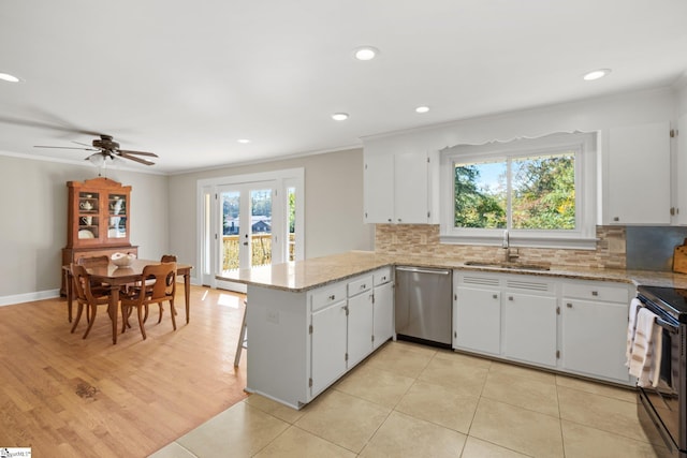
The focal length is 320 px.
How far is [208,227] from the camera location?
642 cm

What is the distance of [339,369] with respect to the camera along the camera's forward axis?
254 centimetres

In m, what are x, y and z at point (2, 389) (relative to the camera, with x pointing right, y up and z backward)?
(-2.61, -1.23, -2.46)

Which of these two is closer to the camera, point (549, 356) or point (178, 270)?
point (549, 356)

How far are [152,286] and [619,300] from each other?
4663 millimetres

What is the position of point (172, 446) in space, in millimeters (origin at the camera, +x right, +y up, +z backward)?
(-996, -1268, -1863)

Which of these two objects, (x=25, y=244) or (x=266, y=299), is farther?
(x=25, y=244)

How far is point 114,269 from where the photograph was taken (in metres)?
3.92

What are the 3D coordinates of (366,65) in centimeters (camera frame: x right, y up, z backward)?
(16, 112, -221)

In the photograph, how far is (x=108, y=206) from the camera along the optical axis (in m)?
5.78

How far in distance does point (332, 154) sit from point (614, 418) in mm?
4020

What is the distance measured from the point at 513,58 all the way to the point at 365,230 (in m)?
2.70

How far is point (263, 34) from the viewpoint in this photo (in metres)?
1.82

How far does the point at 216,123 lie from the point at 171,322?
260cm

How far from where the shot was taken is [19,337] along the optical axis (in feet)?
11.7

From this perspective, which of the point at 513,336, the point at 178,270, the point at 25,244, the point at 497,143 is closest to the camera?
the point at 513,336

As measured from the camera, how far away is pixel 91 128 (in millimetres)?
3611

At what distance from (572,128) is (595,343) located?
185cm

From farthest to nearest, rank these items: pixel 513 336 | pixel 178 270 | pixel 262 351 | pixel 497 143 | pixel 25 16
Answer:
pixel 178 270
pixel 497 143
pixel 513 336
pixel 262 351
pixel 25 16

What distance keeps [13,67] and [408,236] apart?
3729mm

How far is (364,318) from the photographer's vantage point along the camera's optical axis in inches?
113

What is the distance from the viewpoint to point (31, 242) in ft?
17.0

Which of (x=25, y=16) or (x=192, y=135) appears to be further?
(x=192, y=135)
